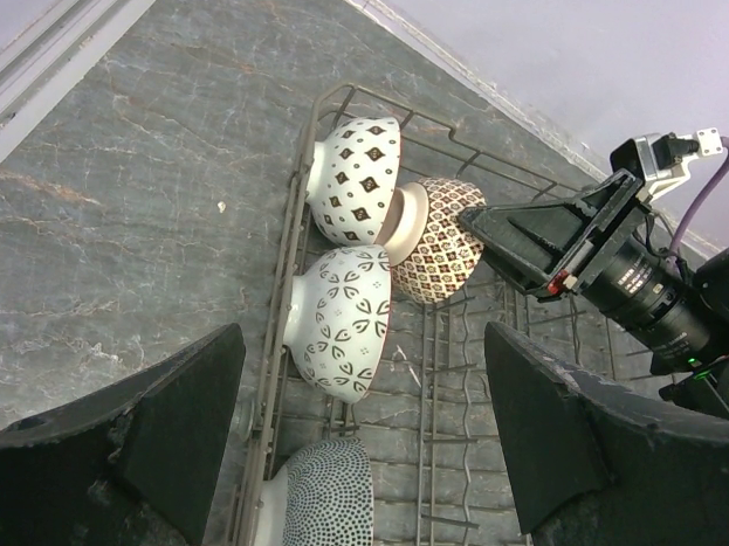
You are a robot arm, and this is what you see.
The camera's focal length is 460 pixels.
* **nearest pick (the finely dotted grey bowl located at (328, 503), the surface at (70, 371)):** the finely dotted grey bowl located at (328, 503)
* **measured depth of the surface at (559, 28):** 505 millimeters
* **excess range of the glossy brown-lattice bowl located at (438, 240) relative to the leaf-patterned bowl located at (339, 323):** 68 millimeters
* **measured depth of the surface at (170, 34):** 430 millimeters
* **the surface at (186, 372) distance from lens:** 103 millimeters
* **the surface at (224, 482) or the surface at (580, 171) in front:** the surface at (224, 482)
